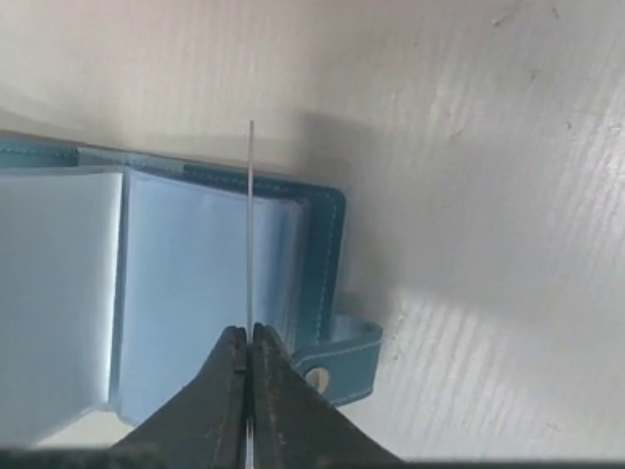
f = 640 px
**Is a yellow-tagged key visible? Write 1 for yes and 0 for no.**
0

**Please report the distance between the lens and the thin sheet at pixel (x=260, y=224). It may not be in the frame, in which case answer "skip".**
18.7 cm from the camera.

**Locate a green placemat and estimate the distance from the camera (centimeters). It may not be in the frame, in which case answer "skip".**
skip

